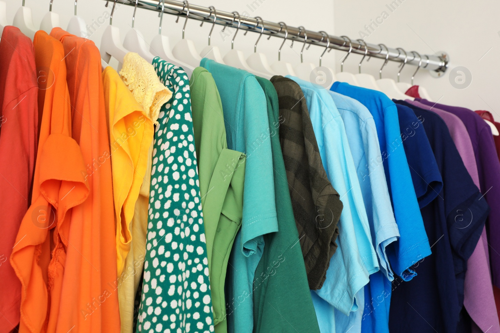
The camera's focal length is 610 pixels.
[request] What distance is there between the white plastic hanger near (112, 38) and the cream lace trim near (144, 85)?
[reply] The distance separating the white plastic hanger near (112, 38) and the cream lace trim near (144, 85) is roughly 0.153 meters.
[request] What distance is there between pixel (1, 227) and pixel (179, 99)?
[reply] The distance separating pixel (1, 227) and pixel (179, 99) is roughly 0.252 meters.
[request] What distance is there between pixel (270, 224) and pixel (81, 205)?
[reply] The distance separating pixel (270, 224) and pixel (81, 205) is roughly 0.220 meters.
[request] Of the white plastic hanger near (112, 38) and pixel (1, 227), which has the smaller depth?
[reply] Comparing how far the white plastic hanger near (112, 38) and pixel (1, 227) are from the camera, the nearer is pixel (1, 227).
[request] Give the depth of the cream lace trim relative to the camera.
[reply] The photo places the cream lace trim at a depth of 0.771 meters.
